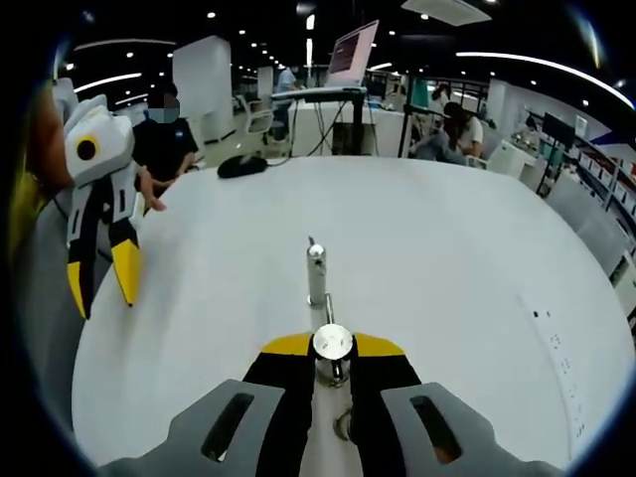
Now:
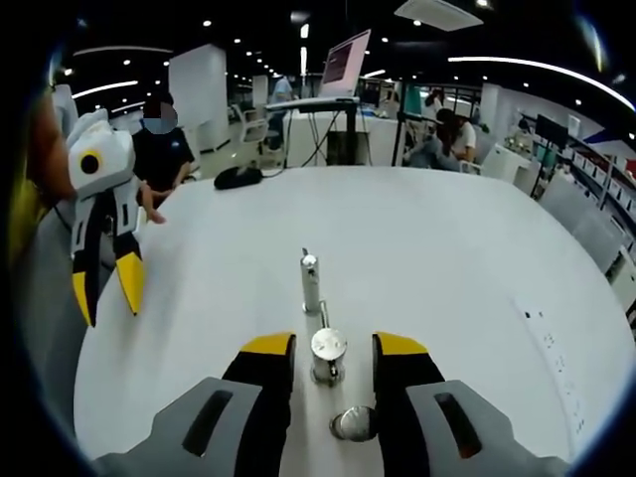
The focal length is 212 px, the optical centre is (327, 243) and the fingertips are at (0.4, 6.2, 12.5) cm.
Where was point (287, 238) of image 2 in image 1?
[292, 228]
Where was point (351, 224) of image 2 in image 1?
[357, 214]
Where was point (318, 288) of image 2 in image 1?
[324, 280]
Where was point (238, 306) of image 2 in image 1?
[241, 298]
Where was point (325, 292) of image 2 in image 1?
[331, 284]
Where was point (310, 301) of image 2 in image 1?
[315, 294]
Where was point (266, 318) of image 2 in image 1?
[271, 311]
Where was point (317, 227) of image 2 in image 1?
[323, 216]
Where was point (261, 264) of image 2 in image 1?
[265, 254]
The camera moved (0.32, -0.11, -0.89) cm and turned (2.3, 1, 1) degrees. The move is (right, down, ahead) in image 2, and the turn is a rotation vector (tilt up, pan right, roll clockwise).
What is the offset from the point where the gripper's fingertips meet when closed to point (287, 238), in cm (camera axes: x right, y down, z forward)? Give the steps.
In image 1: (292, 228)
Lens distortion: small
With the camera's turn undone = (292, 228) rotated by (-2.3, -1, -1) degrees = (288, 237)
Shift in x = 288 − 287 = 1 px, too small to triangulate
Depth by eye ≈ 27.8 cm
Right of the camera ≈ -5.3 cm
Down from the camera ≈ -0.5 cm
From the fingertips = (right, down, depth) − fingertips = (-5.3, -0.5, 27.8) − (0.4, 6.2, 12.5) = (-5.7, -6.7, 15.3) cm
Between the fingers? no
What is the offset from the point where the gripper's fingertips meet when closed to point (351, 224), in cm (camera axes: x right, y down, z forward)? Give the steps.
In image 1: (357, 214)
Lens distortion: small
With the camera's turn undone = (357, 214) rotated by (-2.3, -1, -1) degrees = (353, 222)
Shift in x = 353 − 351 = 2 px, too small to triangulate
Depth by eye ≈ 31.0 cm
Right of the camera = (x − centre x) × depth ÷ focal length = (351 − 327) × 31.0 ÷ 212 = 3.5 cm
Down from the camera = (y − centre y) × depth ÷ focal length = (224 − 243) × 31.0 ÷ 212 = -2.8 cm
From the fingertips = (right, down, depth) − fingertips = (3.5, -2.8, 31.0) − (0.4, 6.2, 12.5) = (3.1, -9.0, 18.5) cm
Between the fingers? no
